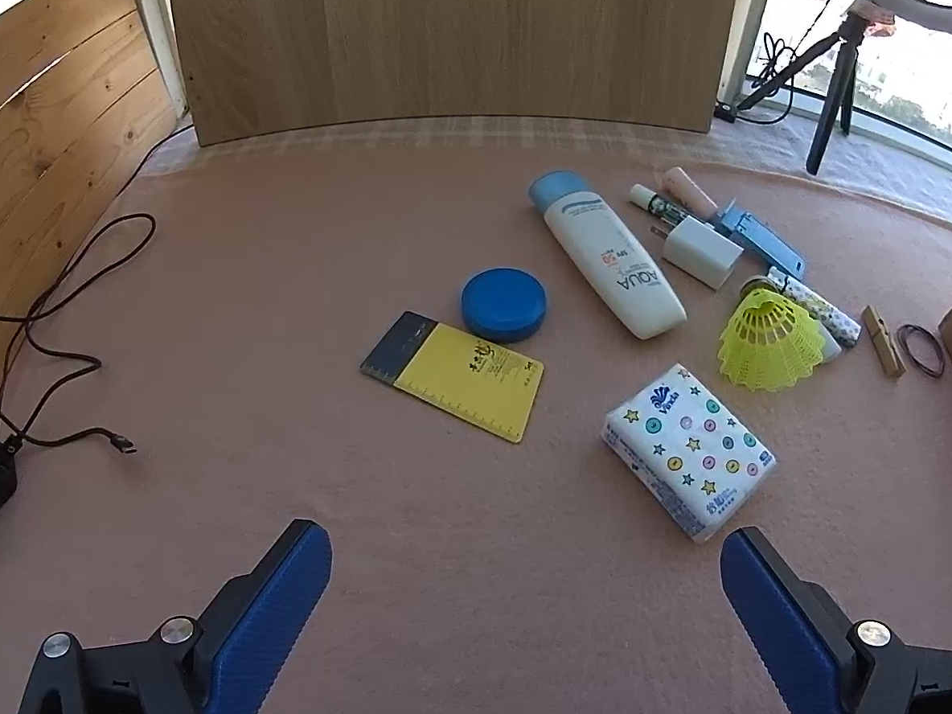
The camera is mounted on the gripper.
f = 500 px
To swap the places of the yellow card @ (x=455, y=373) and the tissue pack, which way in the image must the tissue pack move, right or left?
Answer:
left
In the picture, is moving to the yellow shuttlecock from the centre a move away from or towards the left edge?
Answer:
away from
Pushing the yellow shuttlecock from its right side in the image, would it travel toward the middle or the edge of the photo?
Answer:
the middle
If the image were flipped vertically, which would be further left, the yellow card @ (x=455, y=373) or the tissue pack?
Answer:
the yellow card
